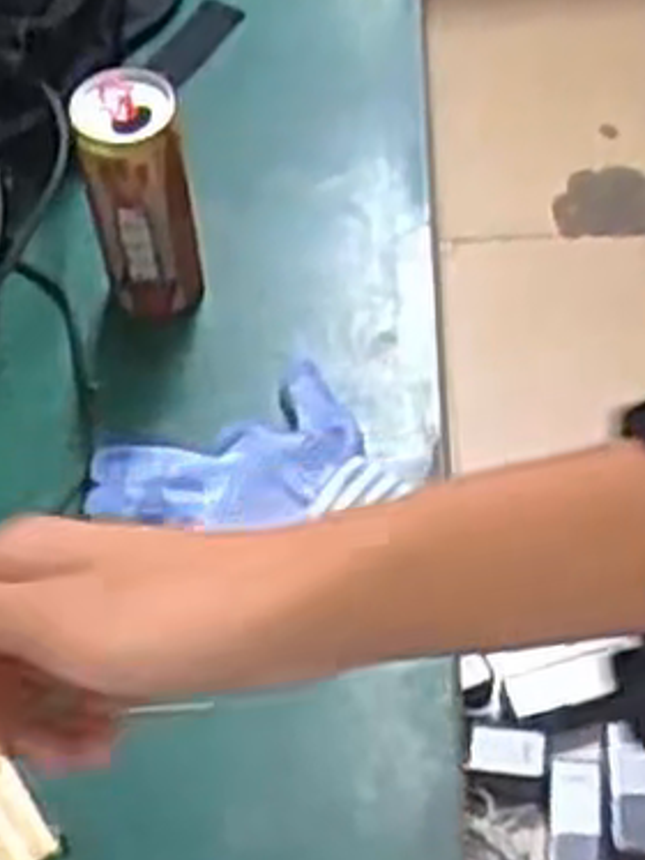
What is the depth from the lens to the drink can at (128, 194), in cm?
88.1
